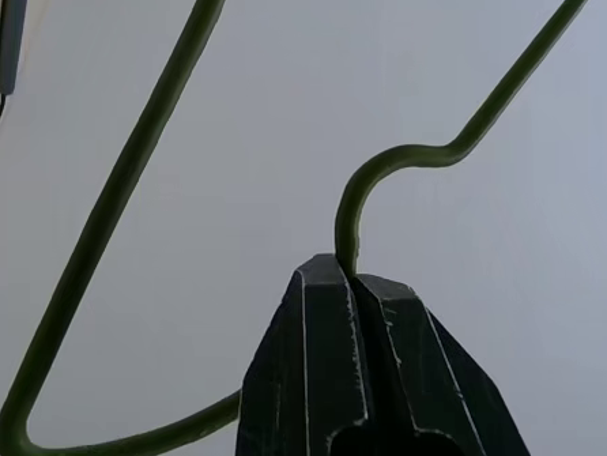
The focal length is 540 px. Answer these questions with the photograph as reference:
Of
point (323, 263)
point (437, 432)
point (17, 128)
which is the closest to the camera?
point (437, 432)

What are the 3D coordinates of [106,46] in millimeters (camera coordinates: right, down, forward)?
(-228, -211, 632)

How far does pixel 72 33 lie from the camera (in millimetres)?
622

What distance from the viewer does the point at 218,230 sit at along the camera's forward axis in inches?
25.72

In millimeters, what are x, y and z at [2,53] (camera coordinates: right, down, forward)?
(-291, -168, 524)

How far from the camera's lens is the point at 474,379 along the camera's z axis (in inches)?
2.57

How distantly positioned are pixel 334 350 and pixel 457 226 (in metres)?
0.645

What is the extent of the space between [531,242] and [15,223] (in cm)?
64.3

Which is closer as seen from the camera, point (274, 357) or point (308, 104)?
point (274, 357)

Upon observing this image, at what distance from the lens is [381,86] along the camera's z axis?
71.2cm

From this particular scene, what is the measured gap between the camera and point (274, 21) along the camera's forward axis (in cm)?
67.7

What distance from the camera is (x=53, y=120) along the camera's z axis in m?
0.616

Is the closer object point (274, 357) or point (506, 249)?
point (274, 357)

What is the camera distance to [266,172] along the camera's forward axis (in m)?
0.670

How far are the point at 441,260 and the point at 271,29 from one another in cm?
35.8

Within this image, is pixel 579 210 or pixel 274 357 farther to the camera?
pixel 579 210

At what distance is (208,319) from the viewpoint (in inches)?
25.52

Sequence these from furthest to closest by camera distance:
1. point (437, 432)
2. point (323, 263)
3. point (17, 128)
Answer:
point (17, 128)
point (323, 263)
point (437, 432)

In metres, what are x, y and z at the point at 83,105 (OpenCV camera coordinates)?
(-0.253, -0.141, 0.625)

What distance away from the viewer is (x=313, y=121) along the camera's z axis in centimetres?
68.8

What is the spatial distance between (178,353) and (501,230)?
17.28 inches

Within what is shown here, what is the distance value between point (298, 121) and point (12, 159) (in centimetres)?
33.4

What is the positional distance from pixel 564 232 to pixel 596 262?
7.3 cm
